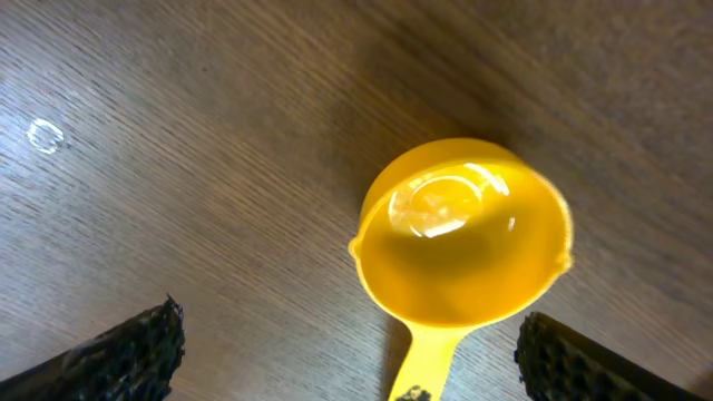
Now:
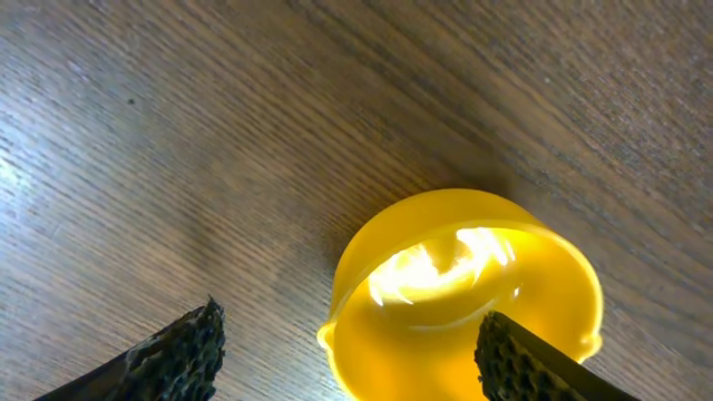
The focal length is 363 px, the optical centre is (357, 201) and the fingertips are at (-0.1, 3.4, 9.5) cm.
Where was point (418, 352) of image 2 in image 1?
[428, 274]
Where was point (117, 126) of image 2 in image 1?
[194, 89]
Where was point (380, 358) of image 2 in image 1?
[398, 276]
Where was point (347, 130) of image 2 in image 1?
[373, 92]
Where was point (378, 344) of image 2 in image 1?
[395, 266]
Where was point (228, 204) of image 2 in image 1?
[278, 152]
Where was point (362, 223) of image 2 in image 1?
[382, 168]
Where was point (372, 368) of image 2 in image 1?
[390, 282]
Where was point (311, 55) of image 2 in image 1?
[345, 29]
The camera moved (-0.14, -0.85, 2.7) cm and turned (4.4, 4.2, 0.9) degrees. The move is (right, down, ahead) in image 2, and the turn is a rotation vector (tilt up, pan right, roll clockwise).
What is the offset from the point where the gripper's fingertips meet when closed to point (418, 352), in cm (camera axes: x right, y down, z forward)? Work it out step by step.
In image 1: (428, 274)
Lens distortion: small
Corrected for the turn = (428, 274) rotated by (-4.4, -4.2, -0.9) degrees = (403, 302)
Parallax in y = 302 - 352 = -50 px
Pixels from centre = 302 - 201 = 101 px
Depth = (focal length * move down - pixels from centre * move ahead) / parallax = (363 * (-0.85) - 101 * 2.7) / (-50) = (-308.55 - 272.7) / (-50) = -581.25 / (-50) = 11.6 cm
Right of the camera = (x - centre x) * depth / focal length = (418 - 357) * 11.6 / 363 = 1.9 cm
Down from the camera = (y - centre y) * depth / focal length = (352 - 201) * 11.6 / 363 = 4.8 cm
From the fingertips = (right, down, depth) - fingertips = (1.9, 4.8, 11.6) - (-0.1, 3.4, 9.5) = (2.0, 1.4, 2.1) cm
Between the fingers? no
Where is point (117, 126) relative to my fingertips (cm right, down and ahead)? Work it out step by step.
In image 1: (194, 89)
Lens distortion: small
Corrected for the turn = (194, 89) rotated by (-4.4, -4.2, -0.9) degrees = (163, 118)
Parallax in x = 163 - 117 = 46 px
Pixels from centre = 163 - 357 = -194 px
Depth = (focal length * move right - pixels from centre * move ahead) / parallax = (363 * (-0.14) - (-194) * 2.7) / 46 = (-50.82 - (-523.8)) / 46 = 472.98 / 46 = 10.3 cm
Right of the camera = (x - centre x) * depth / focal length = (117 - 357) * 10.3 / 363 = -6.8 cm
Down from the camera = (y - centre y) * depth / focal length = (126 - 201) * 10.3 / 363 = -2.1 cm
From the fingertips = (right, down, depth) - fingertips = (-6.8, -2.1, 10.3) - (-0.1, 3.4, 9.5) = (-6.7, -5.5, 0.8) cm
Between the fingers? no
